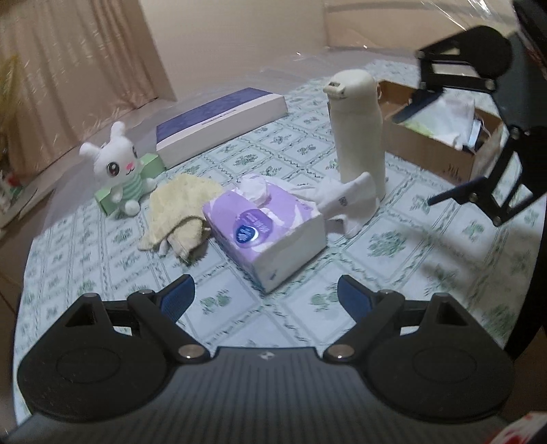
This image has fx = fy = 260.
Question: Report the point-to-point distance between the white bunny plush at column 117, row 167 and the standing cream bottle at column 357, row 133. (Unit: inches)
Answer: 16.8 inches

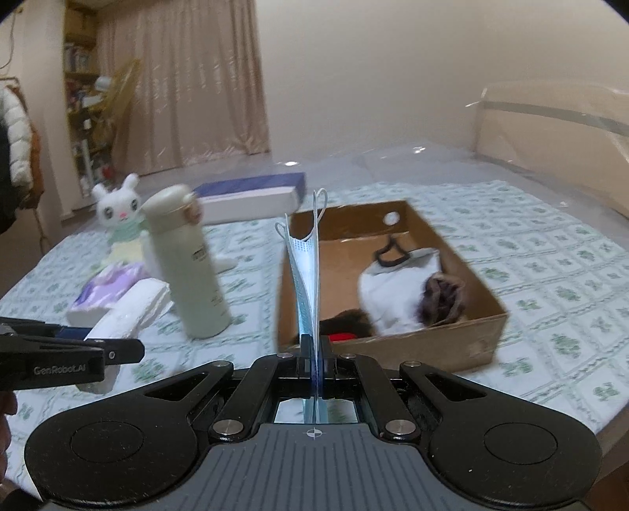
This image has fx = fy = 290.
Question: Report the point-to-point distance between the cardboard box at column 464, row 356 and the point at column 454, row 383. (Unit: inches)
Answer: 8.0 inches

